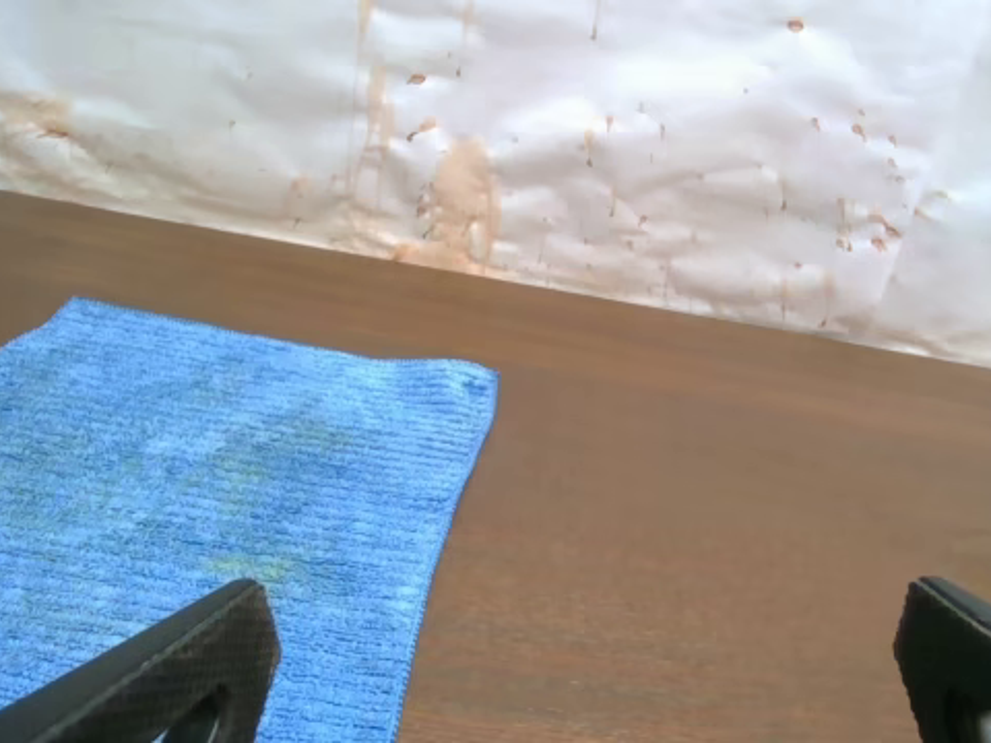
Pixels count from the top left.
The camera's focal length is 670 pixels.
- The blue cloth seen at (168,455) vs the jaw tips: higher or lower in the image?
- Higher.
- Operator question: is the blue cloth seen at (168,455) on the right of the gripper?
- No.
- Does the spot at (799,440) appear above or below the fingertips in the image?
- Above.
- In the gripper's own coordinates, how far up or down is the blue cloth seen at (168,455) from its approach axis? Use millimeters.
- Down 120 mm.
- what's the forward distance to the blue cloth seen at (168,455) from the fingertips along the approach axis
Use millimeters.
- 208 mm.
